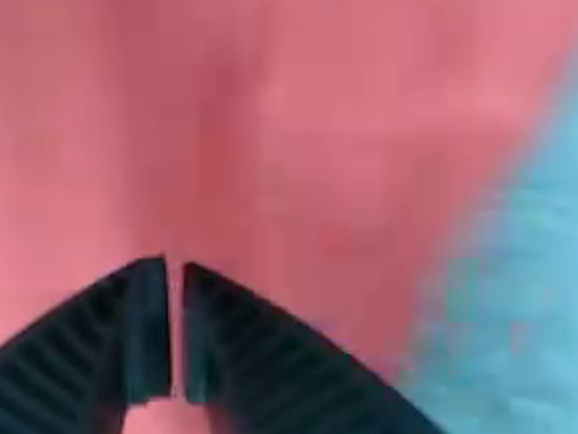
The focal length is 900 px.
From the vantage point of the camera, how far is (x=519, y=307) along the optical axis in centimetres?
19.6

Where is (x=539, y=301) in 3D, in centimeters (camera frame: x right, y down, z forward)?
(5.2, 1.7, 19.5)

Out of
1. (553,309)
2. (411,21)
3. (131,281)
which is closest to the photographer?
(131,281)

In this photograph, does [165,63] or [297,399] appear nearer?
[297,399]

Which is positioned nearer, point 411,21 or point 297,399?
point 297,399

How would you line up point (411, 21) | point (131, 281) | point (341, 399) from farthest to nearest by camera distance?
point (411, 21)
point (131, 281)
point (341, 399)

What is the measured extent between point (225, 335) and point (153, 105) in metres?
0.075

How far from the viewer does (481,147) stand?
0.182 metres

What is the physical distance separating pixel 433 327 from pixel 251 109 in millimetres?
61

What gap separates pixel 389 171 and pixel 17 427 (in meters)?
0.105

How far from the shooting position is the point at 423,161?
0.602ft

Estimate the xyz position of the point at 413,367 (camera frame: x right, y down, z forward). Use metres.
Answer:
(0.026, 0.032, 0.201)

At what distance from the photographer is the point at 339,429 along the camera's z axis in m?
0.099

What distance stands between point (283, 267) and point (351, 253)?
0.048ft

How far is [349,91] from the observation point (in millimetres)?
178

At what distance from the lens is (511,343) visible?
0.653ft

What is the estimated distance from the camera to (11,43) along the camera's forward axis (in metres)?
0.174

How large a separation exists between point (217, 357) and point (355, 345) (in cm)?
8.9

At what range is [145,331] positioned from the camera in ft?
0.397

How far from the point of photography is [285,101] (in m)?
0.179

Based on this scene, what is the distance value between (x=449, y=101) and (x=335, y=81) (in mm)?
23

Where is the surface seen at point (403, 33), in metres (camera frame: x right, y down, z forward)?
(0.022, -0.035, 0.174)

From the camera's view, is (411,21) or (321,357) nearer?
(321,357)
